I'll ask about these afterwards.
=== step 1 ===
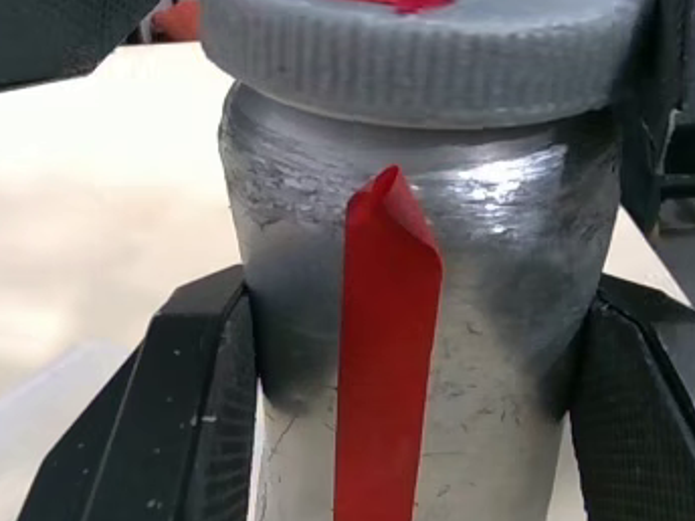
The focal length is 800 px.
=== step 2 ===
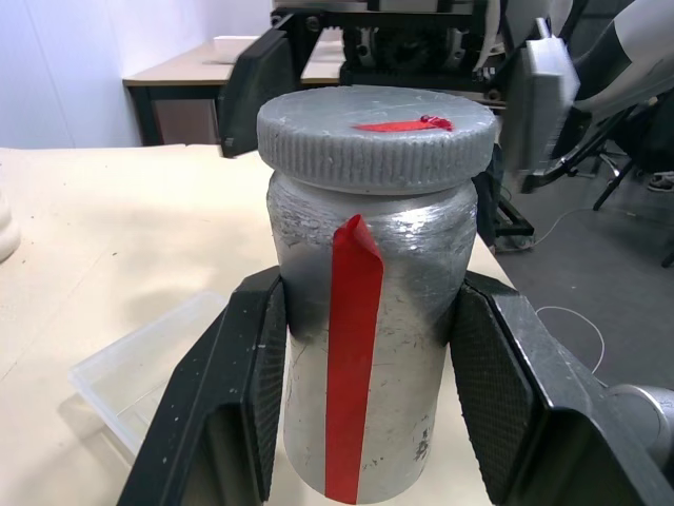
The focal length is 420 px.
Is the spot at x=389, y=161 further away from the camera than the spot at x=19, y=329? no
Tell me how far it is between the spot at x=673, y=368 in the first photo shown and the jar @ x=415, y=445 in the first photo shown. approx. 1.1 in
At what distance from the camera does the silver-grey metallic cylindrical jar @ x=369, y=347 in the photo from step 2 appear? approx. 3.2 in
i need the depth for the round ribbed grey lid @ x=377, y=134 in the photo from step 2 approx. 2.7 in
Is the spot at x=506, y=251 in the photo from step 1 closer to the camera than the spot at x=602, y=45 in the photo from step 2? yes
